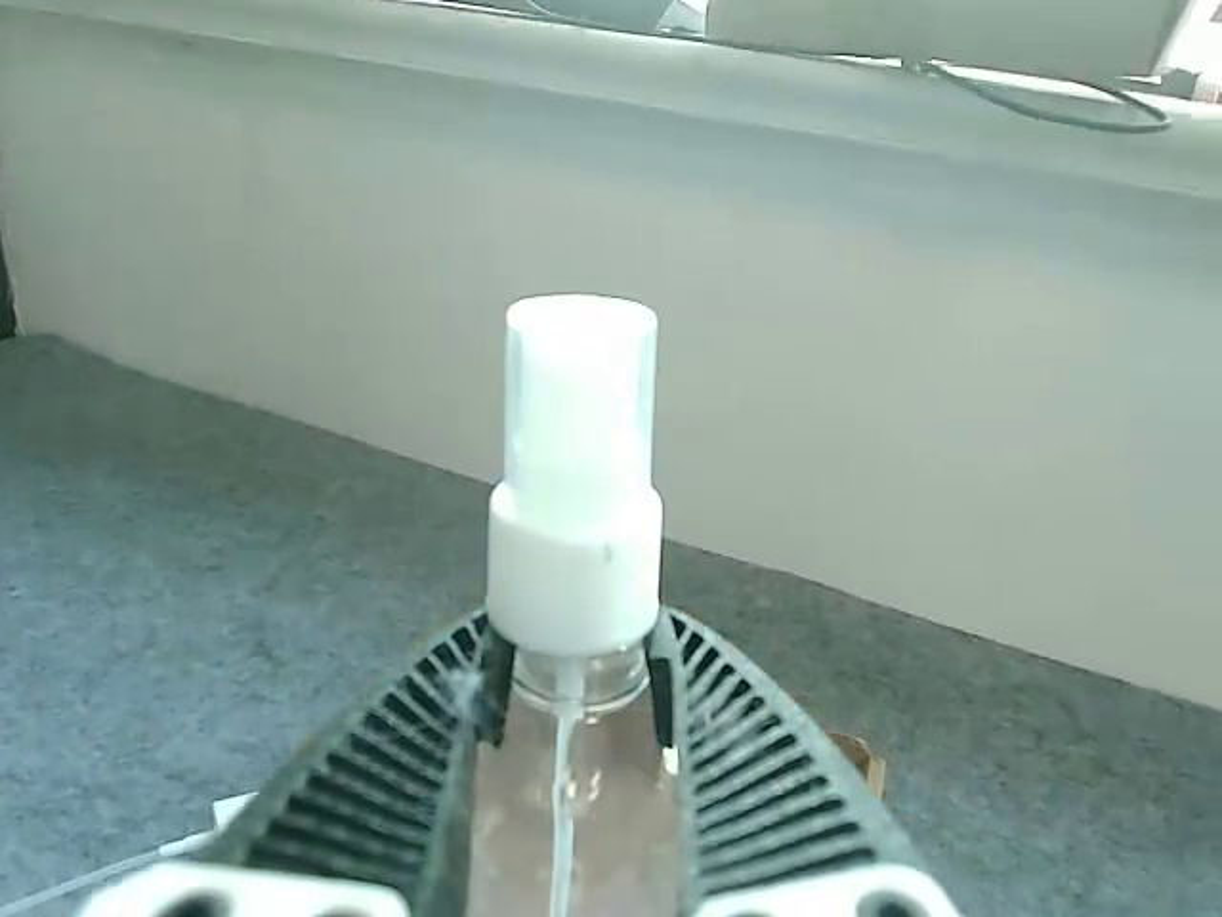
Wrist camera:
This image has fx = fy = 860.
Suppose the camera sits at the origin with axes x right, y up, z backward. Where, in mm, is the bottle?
-8, -46, -119
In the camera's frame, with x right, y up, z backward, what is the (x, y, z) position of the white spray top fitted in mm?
-7, -7, -105
